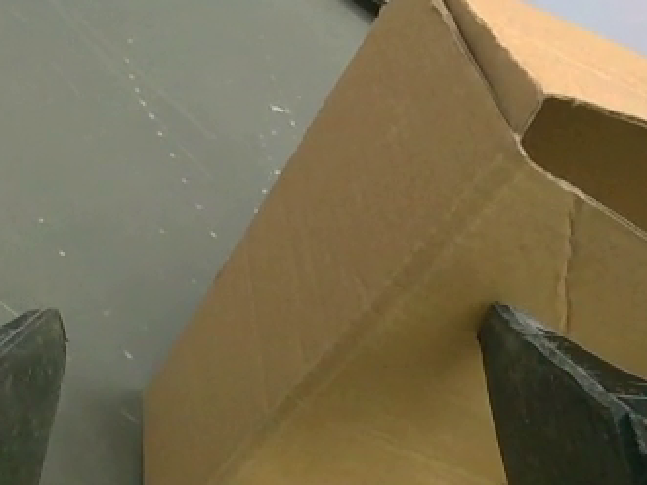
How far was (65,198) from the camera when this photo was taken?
11.98 inches

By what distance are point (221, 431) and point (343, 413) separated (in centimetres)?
4.3

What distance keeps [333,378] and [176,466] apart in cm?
8.4

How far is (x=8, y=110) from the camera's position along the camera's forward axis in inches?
12.41

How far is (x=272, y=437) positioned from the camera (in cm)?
18.1

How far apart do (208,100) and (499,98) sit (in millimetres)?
274

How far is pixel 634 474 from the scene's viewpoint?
90 mm

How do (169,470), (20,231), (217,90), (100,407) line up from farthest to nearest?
(217,90) → (20,231) → (100,407) → (169,470)

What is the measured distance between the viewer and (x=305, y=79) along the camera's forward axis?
0.449m

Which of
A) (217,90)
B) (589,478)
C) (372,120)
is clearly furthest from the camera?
(217,90)

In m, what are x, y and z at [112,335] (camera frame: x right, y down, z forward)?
(-0.079, 0.035, 0.280)

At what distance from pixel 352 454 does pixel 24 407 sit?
86mm

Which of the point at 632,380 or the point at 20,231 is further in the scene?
the point at 20,231

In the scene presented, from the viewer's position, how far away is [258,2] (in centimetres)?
47.2

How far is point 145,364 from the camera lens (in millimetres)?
281

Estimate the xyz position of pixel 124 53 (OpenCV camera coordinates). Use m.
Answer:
(-0.101, -0.095, 0.377)

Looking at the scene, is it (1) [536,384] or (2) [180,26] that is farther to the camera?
(2) [180,26]

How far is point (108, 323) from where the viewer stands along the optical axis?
0.282 meters

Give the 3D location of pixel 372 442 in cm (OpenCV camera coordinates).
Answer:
(1.1, 4.7, 18.2)

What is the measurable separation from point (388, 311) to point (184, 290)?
17.3 cm

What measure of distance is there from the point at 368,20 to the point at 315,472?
0.404 meters

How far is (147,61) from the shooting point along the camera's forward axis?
383 millimetres
